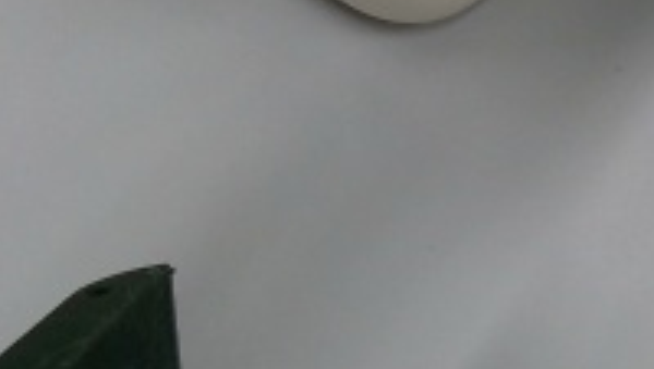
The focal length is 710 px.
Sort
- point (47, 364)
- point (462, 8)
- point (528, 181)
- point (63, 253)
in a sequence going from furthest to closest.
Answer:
1. point (462, 8)
2. point (528, 181)
3. point (63, 253)
4. point (47, 364)

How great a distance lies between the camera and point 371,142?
208mm

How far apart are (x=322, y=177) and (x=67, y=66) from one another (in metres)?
0.079

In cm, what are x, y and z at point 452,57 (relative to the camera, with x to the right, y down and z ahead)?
(4.1, -4.0, 22.9)

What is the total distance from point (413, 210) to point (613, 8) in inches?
4.61

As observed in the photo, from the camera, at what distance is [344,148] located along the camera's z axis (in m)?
0.206

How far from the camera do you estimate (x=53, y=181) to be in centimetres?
19.3

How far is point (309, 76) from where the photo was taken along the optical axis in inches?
8.64

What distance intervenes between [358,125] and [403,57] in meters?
0.032

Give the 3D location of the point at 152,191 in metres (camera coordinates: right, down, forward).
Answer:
(-0.045, 0.002, 0.194)

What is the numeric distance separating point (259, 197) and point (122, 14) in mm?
75

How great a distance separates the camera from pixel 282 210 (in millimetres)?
194

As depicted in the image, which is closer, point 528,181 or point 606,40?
point 528,181

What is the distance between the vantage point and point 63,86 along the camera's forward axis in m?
0.210

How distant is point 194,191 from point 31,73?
0.059 meters

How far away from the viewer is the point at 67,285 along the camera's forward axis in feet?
0.582

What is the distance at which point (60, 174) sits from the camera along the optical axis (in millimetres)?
194

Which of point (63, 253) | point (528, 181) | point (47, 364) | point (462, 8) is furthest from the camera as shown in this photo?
point (462, 8)

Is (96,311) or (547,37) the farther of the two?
(547,37)

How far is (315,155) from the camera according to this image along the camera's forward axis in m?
0.204

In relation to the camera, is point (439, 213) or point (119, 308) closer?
point (119, 308)

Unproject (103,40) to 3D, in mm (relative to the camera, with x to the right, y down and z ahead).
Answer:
(-64, -41, 220)
